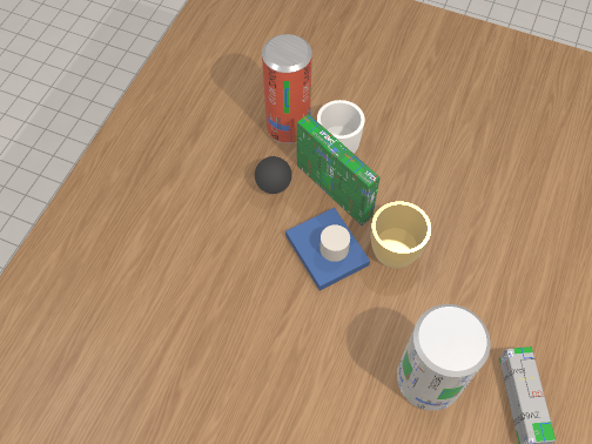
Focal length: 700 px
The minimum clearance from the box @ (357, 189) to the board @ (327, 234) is 1.1 centimeters.
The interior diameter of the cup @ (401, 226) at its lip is 5.4 centimeters.
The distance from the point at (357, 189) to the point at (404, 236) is 8.3 centimeters.
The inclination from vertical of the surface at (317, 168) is 0 deg.
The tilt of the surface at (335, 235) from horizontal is 0 deg.
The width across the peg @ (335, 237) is 3.1 centimeters.
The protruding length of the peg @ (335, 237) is 2.5 centimeters.
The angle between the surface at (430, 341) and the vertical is 90 deg.
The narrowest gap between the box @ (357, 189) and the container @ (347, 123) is 1.7 centimeters.
